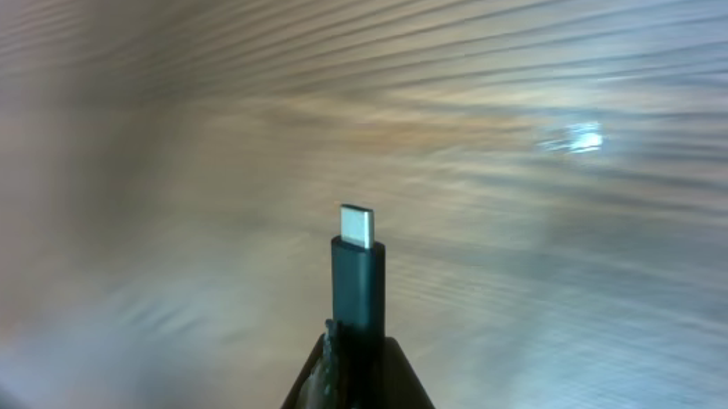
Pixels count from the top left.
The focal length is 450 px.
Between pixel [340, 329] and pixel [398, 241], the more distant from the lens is pixel [398, 241].
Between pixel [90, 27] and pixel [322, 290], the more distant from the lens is pixel [90, 27].
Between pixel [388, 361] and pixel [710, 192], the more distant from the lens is pixel [710, 192].
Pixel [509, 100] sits 18.4 cm from the camera.
